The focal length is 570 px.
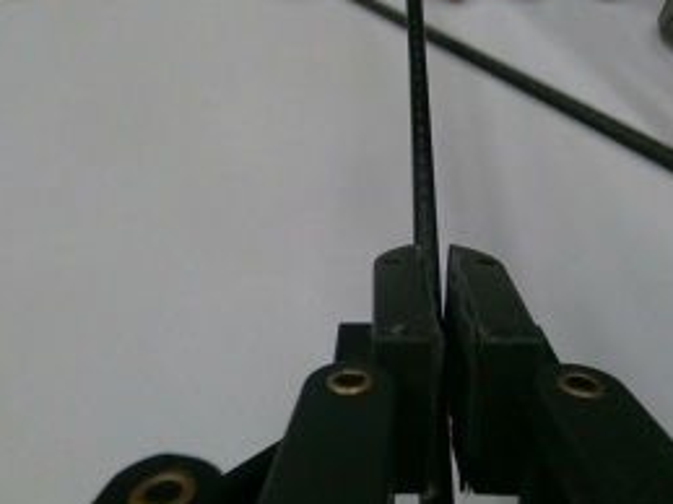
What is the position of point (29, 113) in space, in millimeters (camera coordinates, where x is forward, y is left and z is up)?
(215, 112, 51)

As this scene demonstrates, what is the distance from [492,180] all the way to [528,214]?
0.054 feet

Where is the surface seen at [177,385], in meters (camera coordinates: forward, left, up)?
(0.153, 0.042, -0.036)

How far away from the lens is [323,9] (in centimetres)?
22.9

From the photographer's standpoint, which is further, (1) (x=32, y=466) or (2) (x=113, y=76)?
(2) (x=113, y=76)

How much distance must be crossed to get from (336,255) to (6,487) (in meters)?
0.102

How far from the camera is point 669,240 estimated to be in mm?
159

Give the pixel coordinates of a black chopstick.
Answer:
[422,133]

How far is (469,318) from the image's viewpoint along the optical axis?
7.8cm

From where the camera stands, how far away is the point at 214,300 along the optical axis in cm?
16.6

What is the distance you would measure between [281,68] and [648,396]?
0.163 meters

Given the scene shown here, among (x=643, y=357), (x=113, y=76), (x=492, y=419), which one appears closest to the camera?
(x=492, y=419)

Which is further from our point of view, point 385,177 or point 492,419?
point 385,177

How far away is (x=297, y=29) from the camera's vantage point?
0.735 ft

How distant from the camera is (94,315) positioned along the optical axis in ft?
0.549

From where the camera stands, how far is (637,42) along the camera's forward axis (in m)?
0.202

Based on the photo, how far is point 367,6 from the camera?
0.745 ft
